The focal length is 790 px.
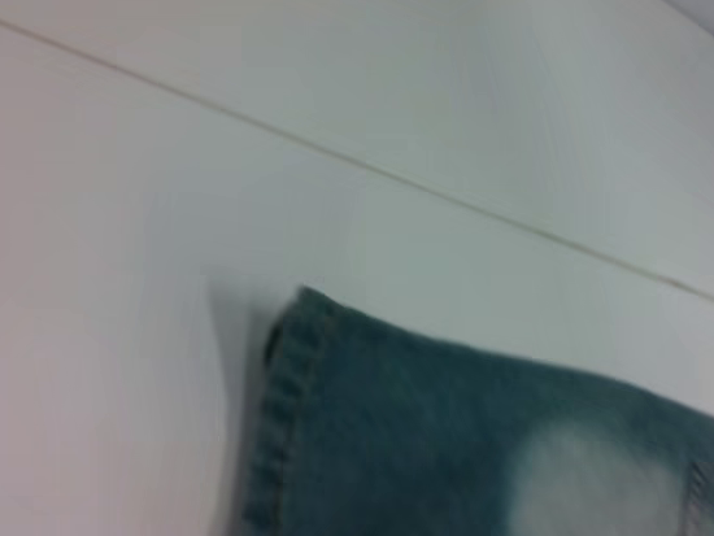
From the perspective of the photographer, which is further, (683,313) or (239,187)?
(683,313)

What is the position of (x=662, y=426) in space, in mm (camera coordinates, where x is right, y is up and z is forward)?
(157, -81, 411)

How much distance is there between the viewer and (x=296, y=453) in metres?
0.27

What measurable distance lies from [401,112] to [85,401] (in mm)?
280

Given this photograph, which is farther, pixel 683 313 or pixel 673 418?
pixel 683 313

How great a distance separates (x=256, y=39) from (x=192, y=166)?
0.12 metres

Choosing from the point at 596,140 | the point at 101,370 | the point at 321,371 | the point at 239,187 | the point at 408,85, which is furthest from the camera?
the point at 596,140

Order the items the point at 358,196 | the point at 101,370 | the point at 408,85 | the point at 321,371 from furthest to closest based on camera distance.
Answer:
the point at 408,85 → the point at 358,196 → the point at 321,371 → the point at 101,370

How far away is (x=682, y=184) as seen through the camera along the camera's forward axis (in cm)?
67.5

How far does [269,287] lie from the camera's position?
1.041ft

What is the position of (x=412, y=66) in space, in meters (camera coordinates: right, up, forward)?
(0.035, 0.130, 0.508)

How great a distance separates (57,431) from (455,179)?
282mm

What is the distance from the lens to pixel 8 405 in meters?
0.23

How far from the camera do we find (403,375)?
0.32 meters

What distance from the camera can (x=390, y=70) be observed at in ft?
1.60

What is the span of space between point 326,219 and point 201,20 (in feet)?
0.41

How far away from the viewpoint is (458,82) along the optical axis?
1.759 ft

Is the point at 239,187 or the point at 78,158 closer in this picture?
the point at 78,158

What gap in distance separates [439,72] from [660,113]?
32.7cm

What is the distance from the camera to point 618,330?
18.33 inches

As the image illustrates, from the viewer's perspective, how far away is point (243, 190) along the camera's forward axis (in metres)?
0.34

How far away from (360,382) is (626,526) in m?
0.15

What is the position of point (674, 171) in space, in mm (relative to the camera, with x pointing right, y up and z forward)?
(273, 83, 684)
